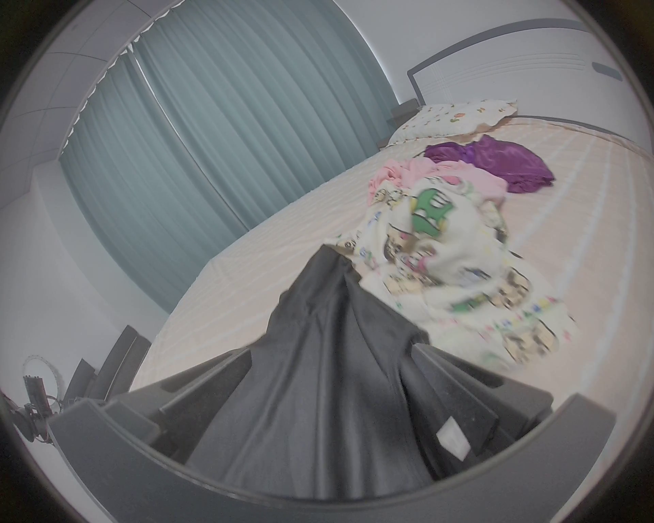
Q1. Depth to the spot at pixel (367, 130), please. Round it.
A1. Close to 1.3 m.

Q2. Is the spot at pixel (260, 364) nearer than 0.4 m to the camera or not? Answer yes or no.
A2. Yes

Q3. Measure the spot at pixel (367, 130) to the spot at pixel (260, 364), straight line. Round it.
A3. Straight line: 1.7 m.

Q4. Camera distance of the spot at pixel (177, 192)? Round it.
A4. I'd say 1.2 m.

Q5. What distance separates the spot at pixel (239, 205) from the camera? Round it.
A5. 1.4 m or so.

